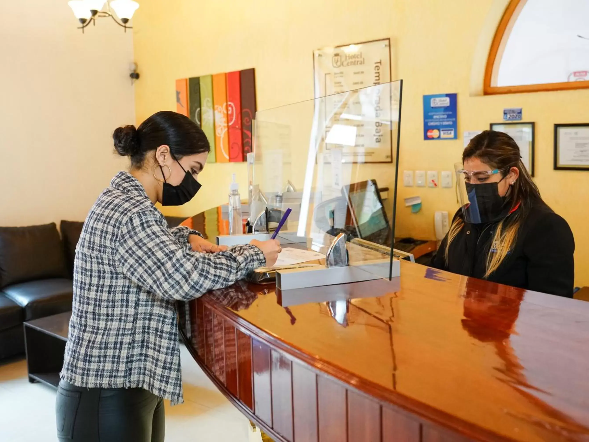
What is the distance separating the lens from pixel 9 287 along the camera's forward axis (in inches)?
181

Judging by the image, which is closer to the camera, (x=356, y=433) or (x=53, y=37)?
(x=356, y=433)

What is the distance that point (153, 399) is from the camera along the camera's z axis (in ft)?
5.68

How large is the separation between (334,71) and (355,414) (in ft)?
11.7

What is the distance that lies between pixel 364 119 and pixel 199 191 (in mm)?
4169

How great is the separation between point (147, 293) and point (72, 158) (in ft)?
14.1

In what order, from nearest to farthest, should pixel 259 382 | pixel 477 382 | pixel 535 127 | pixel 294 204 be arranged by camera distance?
pixel 477 382, pixel 259 382, pixel 294 204, pixel 535 127

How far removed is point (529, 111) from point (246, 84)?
246 cm

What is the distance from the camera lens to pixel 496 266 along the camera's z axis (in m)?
2.16

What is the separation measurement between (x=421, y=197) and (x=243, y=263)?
2508mm

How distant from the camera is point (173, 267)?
1.46 metres

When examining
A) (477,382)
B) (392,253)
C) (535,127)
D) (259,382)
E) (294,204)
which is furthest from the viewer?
(535,127)

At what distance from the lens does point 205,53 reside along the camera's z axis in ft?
17.1

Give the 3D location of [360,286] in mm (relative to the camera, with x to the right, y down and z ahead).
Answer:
(195, 194, 1646)

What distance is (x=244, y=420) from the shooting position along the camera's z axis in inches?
125

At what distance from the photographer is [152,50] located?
5.66 m

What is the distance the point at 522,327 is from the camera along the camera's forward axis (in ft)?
4.22

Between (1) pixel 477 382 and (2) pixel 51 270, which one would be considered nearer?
(1) pixel 477 382

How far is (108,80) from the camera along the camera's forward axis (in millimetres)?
5669

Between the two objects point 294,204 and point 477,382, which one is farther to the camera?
point 294,204

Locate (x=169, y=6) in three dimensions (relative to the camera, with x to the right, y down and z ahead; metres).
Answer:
(-1.22, -2.09, 5.42)

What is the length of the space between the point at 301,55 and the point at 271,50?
13.4 inches

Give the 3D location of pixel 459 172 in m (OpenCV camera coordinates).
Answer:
(0.68, -0.20, 2.30)
